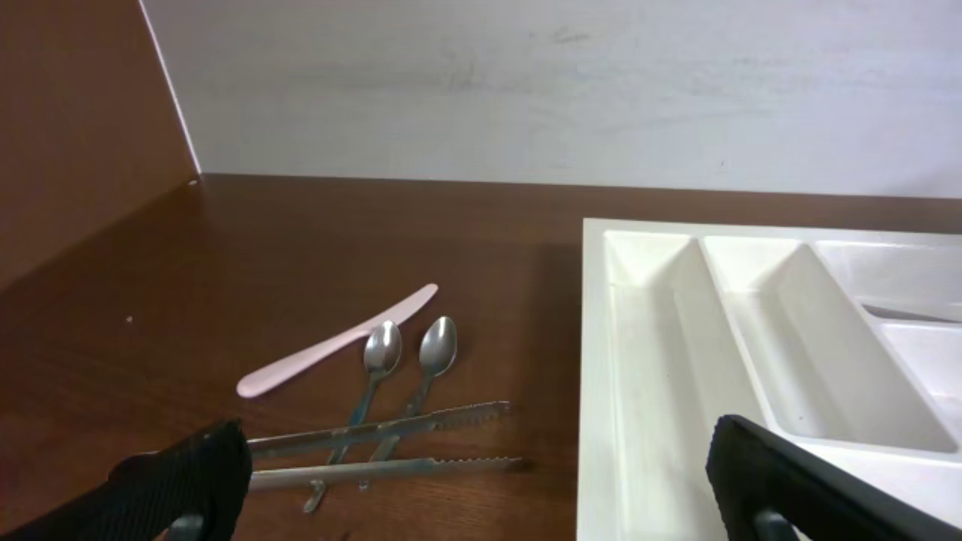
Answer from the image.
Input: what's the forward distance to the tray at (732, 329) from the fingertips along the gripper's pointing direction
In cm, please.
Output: Roughly 18.5 cm.
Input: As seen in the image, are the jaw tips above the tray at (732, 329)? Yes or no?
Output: No.
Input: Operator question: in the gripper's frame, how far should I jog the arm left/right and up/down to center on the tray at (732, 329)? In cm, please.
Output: 15.5 cm to the right, then 9.3 cm down.
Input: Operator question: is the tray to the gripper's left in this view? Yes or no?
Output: No.
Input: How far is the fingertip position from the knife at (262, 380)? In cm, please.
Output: Roughly 29.7 cm.
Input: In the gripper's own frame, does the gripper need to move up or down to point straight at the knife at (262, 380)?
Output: Down.
